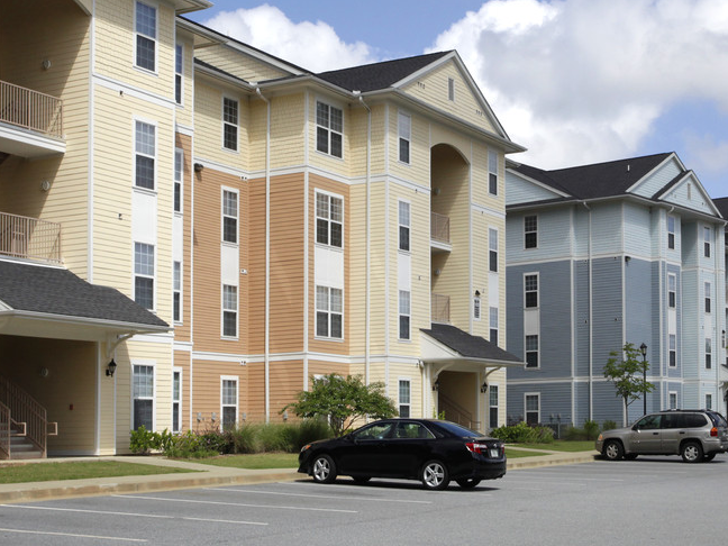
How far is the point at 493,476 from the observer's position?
75.7ft

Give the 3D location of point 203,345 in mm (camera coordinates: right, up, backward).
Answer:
(-5118, -2313, -37758)

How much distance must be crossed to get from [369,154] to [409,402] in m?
8.73

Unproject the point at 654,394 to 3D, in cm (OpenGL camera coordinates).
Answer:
(1423, -597, -5674)

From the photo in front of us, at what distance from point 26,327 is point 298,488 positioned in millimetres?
8065

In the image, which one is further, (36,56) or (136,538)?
(36,56)

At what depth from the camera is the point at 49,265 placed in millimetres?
29097

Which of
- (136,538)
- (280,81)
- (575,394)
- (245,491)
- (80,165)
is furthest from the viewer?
(575,394)

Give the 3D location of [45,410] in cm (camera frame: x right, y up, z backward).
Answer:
(-798, -344, -2983)

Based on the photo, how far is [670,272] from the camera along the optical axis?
58.6 metres

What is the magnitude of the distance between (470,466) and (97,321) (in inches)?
372

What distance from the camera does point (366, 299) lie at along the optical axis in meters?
39.9

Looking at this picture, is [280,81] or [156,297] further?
[280,81]

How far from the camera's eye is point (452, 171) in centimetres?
4601

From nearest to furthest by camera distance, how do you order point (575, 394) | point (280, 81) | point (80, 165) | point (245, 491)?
point (245, 491), point (80, 165), point (280, 81), point (575, 394)

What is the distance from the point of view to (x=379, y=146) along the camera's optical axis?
40.3 metres

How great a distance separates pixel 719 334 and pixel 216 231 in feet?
114

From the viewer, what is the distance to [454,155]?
4613 centimetres

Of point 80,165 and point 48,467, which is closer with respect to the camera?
point 48,467

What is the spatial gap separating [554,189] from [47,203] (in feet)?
108

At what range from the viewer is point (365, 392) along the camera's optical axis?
120ft

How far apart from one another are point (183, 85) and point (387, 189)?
27.8 feet

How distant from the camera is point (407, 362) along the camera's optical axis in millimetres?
40584
